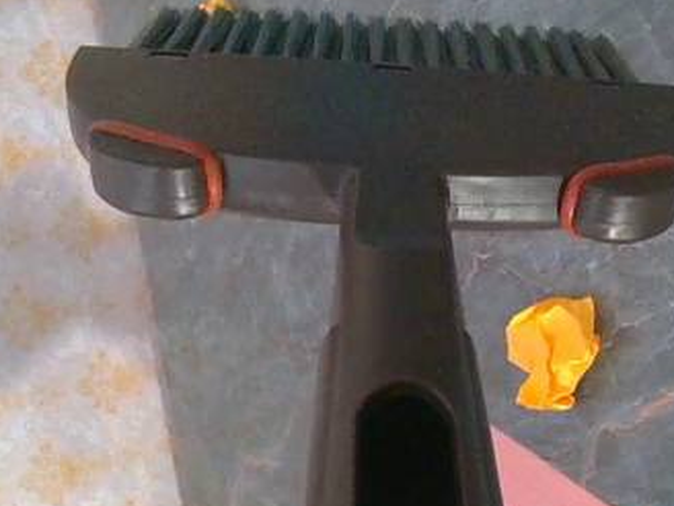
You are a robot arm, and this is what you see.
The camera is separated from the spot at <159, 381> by 78.3 cm.
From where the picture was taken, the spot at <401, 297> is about 11.4 cm away.
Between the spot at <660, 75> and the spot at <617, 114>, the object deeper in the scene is the spot at <660, 75>.
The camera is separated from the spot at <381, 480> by 8.9 cm.
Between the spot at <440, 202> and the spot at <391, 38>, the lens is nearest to the spot at <440, 202>.
